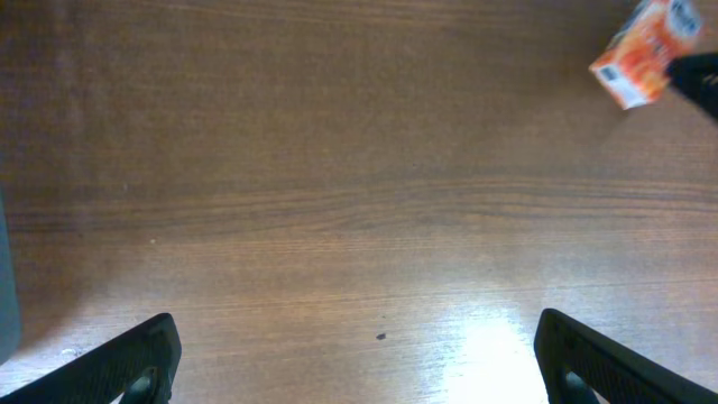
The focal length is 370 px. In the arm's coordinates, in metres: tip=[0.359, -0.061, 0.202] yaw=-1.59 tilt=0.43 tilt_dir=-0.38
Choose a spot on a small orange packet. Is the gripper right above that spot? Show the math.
Small orange packet: at (659, 34)
Spot straight below the gripper: (317, 228)
Error right in the picture ≈ 0.281 m
Error up in the picture ≈ 0.166 m
Picture right, in the arm's axes = (cos(yaw), sin(yaw)) = (cos(-1.59), sin(-1.59)) = (-0.019, -1.000)
Picture up, in the arm's axes = (-sin(yaw), cos(yaw)) = (1.000, -0.019)
Move = error right × picture right + error up × picture up = 0.281 × (-0.019, -1.000) + 0.166 × (1.000, -0.019) = (0.161, -0.284) m
Target = tip + move = (0.359, -0.061) + (0.161, -0.284) = (0.520, -0.345) m
Length of the move = √(0.161² + (-0.284)²) = 0.326 m
Lined up (within 0.02 m)? 0.326 ≥ 0.02, so no
